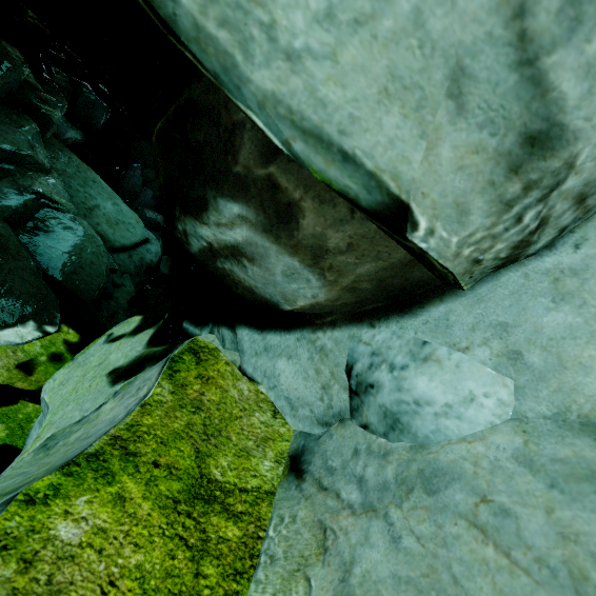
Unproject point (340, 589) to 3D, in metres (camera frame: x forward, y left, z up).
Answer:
(0.89, -0.11, -0.74)

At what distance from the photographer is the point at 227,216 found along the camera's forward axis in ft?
3.31

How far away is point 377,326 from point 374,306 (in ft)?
0.24

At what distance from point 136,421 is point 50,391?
2595 millimetres

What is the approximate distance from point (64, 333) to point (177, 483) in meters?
7.76

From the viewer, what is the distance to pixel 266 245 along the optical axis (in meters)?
1.01

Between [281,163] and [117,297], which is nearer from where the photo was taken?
[281,163]

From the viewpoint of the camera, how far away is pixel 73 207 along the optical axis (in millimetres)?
10510

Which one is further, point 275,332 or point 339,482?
point 275,332

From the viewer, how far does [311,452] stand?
1325mm

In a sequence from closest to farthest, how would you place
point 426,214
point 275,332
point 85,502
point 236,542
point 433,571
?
1. point 426,214
2. point 433,571
3. point 85,502
4. point 236,542
5. point 275,332

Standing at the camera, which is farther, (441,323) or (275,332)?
(275,332)

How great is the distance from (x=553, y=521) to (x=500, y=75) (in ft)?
2.88

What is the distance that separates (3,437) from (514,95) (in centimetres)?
704

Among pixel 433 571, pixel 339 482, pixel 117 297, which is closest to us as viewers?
pixel 433 571

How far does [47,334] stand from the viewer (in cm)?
690

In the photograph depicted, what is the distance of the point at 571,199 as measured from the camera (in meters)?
0.70

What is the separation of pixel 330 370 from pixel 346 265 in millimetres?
535

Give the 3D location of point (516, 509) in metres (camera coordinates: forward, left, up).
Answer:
(0.80, -0.49, -0.48)

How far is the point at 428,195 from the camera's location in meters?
0.64

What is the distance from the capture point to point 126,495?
0.98 m

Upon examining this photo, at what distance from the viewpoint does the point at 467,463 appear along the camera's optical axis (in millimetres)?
927

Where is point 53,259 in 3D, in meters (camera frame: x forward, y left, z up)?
(8.69, 6.51, 1.03)
